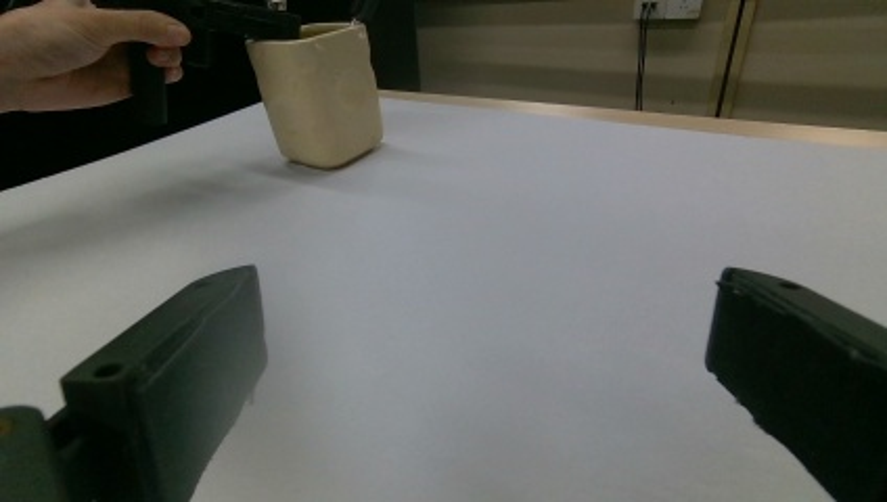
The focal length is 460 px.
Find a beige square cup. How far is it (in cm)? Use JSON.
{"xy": [314, 78], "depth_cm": 35.9}
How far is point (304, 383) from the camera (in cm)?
20.2
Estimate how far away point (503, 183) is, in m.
0.346
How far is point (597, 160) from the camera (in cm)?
35.9
